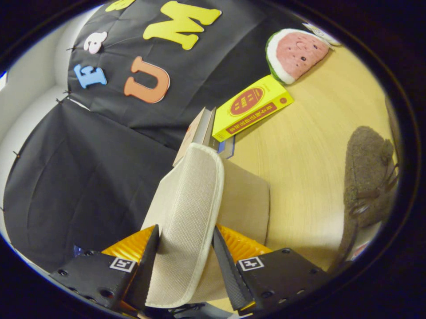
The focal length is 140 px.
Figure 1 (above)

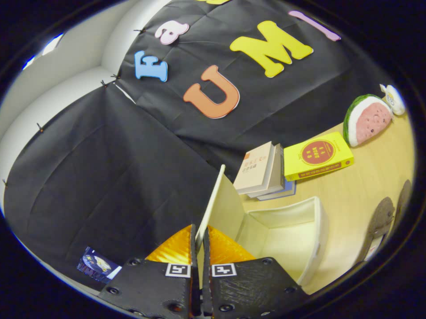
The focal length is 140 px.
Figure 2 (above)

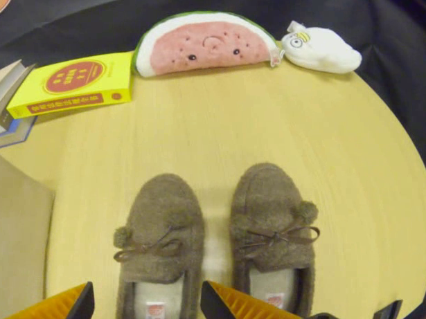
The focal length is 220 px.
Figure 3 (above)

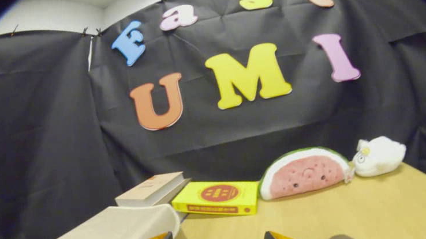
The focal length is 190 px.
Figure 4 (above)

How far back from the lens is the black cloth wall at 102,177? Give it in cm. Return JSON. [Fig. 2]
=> {"value_cm": 68.0}
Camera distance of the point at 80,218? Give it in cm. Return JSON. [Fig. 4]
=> {"value_cm": 66.6}
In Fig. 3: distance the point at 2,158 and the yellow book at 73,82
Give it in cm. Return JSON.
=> {"value_cm": 27.4}
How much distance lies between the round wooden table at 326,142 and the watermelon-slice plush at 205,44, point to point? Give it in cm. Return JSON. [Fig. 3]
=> {"value_cm": 29.1}
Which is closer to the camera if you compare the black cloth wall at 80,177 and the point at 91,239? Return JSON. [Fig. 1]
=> {"value": "point at 91,239"}
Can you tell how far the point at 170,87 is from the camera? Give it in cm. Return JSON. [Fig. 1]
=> {"value_cm": 70.3}
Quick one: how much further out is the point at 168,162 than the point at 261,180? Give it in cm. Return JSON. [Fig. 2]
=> {"value_cm": 44.7}
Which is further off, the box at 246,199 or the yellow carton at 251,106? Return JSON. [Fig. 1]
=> {"value": "yellow carton"}
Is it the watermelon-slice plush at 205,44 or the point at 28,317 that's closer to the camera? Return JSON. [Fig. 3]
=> {"value": "point at 28,317"}
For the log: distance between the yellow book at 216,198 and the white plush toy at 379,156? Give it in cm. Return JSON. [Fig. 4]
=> {"value_cm": 54.2}
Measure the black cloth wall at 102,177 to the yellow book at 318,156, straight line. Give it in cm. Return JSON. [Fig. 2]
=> {"value_cm": 110.9}
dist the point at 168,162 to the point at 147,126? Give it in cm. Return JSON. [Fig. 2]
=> {"value_cm": 37.4}
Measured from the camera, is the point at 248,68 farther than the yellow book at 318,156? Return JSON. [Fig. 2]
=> {"value": true}
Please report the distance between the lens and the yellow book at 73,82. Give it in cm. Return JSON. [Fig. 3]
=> {"value_cm": 36.6}
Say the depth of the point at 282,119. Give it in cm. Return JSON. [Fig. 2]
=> {"value_cm": 70.6}
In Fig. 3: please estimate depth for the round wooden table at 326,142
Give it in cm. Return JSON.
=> {"value_cm": 33.8}
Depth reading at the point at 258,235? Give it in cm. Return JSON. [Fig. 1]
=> {"value_cm": 17.5}
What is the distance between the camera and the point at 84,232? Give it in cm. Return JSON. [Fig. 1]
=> {"value_cm": 50.7}
